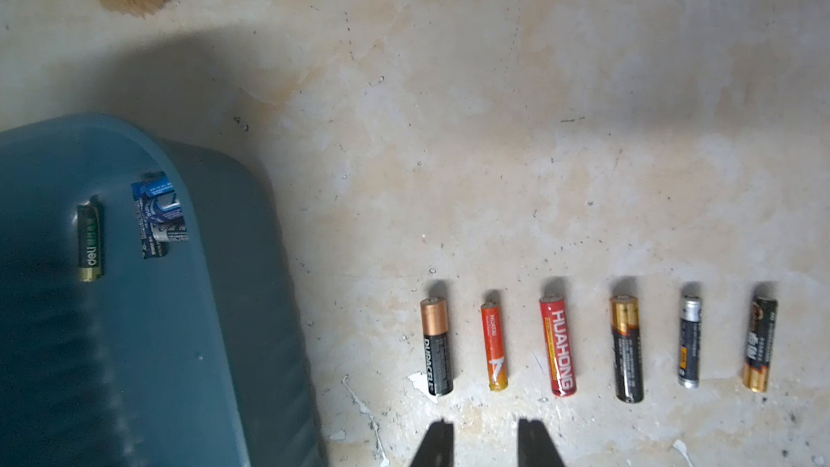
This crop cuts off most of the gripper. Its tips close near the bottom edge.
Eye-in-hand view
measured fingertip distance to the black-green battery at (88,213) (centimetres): 28
